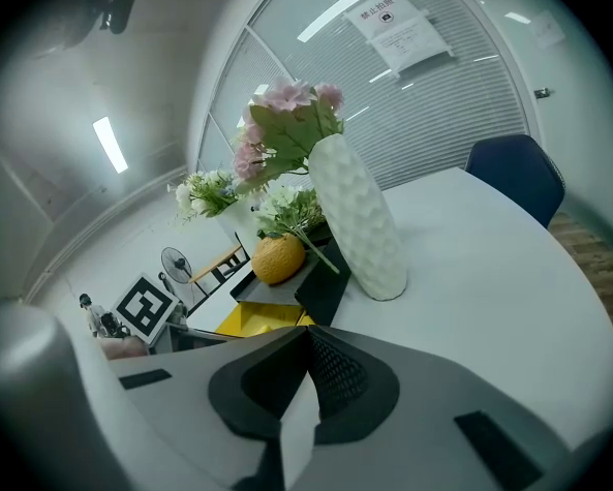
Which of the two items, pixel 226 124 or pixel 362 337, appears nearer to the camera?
pixel 362 337

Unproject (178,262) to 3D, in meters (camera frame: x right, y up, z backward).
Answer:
(-2.617, -0.327, -2.664)

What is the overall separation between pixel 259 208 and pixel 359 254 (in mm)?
289

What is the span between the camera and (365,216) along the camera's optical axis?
0.473ft

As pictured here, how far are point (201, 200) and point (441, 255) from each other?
0.49m

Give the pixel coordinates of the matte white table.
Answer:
(495, 285)

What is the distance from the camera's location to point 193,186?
0.29m

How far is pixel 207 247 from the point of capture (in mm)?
3190

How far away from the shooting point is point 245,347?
0.07 meters

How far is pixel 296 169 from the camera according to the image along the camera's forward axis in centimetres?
17.6

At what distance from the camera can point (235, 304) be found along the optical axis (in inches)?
16.64

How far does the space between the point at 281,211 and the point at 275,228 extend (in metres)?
0.05

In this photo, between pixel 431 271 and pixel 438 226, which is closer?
pixel 431 271

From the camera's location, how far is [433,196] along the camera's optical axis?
354 millimetres

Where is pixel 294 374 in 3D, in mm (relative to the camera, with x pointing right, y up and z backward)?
(-8, -83, -83)

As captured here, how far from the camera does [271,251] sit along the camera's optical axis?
240 millimetres

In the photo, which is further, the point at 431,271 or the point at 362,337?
the point at 431,271

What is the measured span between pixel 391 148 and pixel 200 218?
148.99 inches
